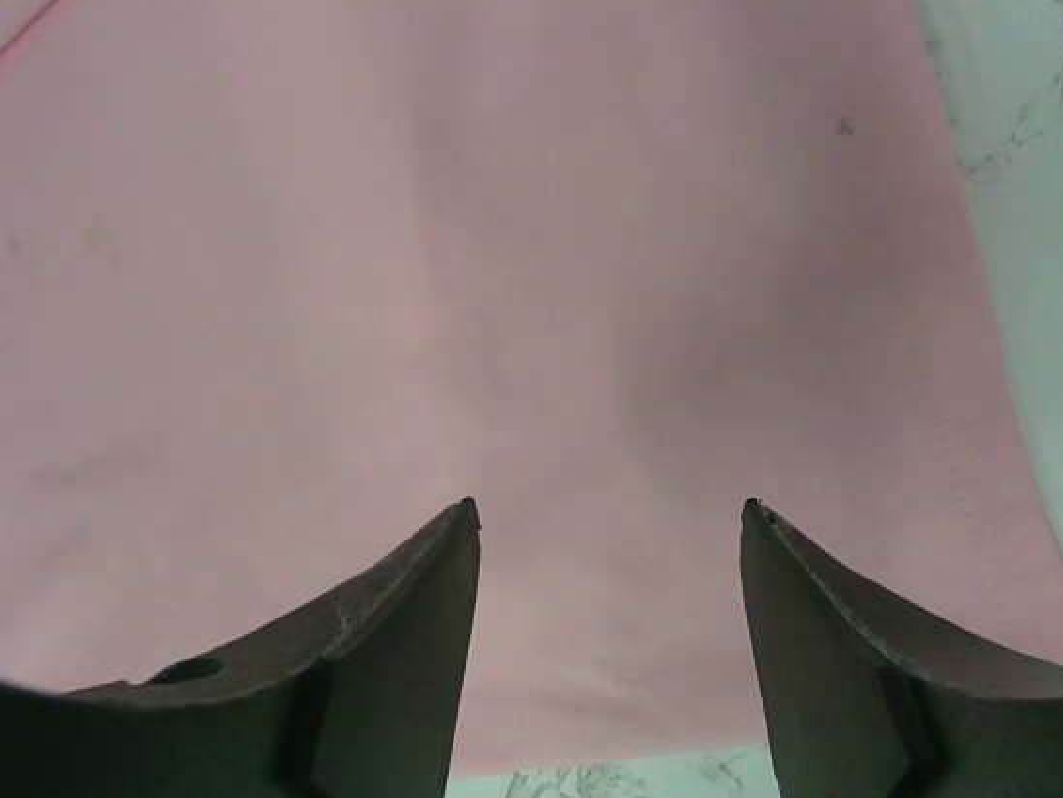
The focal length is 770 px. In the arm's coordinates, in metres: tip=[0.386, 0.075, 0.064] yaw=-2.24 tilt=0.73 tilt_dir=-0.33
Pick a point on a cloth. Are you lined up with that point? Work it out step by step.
Cloth: at (586, 240)
Going straight down, the gripper lands at: (665, 464)
Offset right in the image ~ -0.020 m
Offset up in the image ~ 0.056 m
Image right, in the arm's axes = (cos(yaw), sin(yaw)) = (cos(-2.24), sin(-2.24)) = (-0.620, -0.784)
Image up, in the arm's axes = (-sin(yaw), cos(yaw)) = (0.784, -0.620)
Move = offset right * image right + offset up * image up = -0.020 * (-0.620, -0.784) + 0.056 * (0.784, -0.620) = (0.056, -0.019) m
Goal = tip + move = (0.386, 0.075) + (0.056, -0.019) = (0.442, 0.056) m
Length of the move = sqrt(0.056**2 + (-0.019)**2) = 0.059 m
Lined up (within 0.02 m)? 0.059 >= 0.02, so no
